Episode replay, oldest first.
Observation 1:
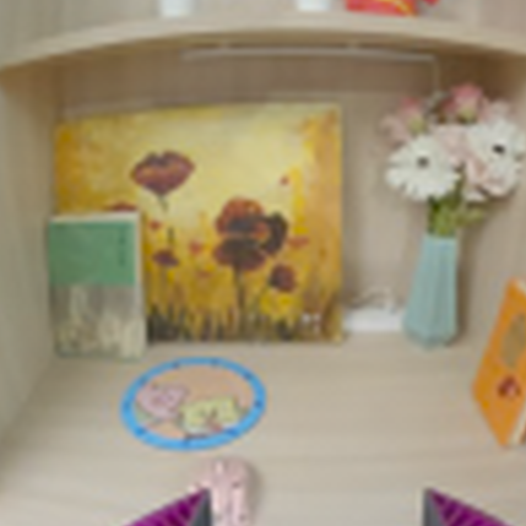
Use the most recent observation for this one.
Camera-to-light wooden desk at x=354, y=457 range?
Roughly 548 millimeters.
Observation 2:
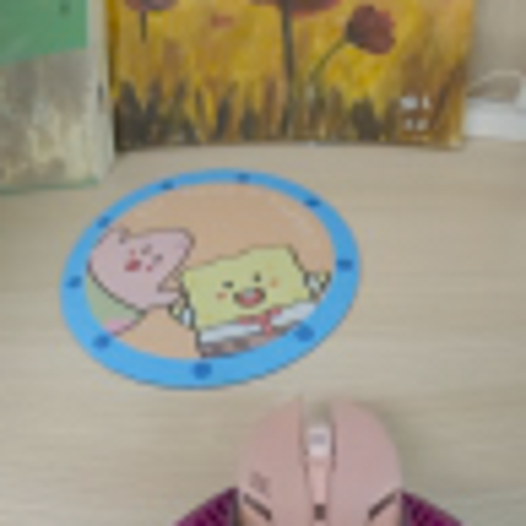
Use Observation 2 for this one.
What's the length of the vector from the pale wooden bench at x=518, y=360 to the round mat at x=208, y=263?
Just about 220 millimeters.
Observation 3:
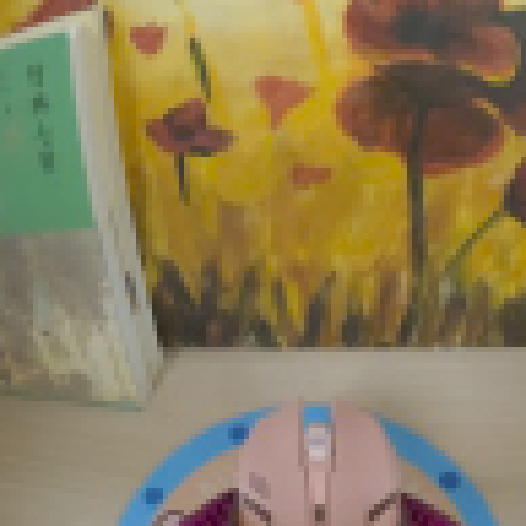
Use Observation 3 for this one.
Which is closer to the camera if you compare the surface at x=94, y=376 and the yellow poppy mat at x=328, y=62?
Pretty sure it's the yellow poppy mat at x=328, y=62.
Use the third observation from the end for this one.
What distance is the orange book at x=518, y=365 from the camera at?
Somewhere near 525 millimeters.
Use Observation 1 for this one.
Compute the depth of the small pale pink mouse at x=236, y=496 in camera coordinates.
The small pale pink mouse at x=236, y=496 sits about 464 millimeters away.
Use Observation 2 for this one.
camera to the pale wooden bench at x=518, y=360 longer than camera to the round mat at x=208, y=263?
no
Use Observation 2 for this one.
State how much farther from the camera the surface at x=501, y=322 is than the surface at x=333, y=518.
The surface at x=501, y=322 is farther by 167 millimeters.
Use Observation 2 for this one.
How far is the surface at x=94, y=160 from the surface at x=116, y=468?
Best guess: 284 millimeters.
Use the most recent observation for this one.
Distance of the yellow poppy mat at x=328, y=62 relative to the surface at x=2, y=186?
Looks like 189 millimeters.
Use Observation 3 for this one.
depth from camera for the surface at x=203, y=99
Maybe 245 millimeters.
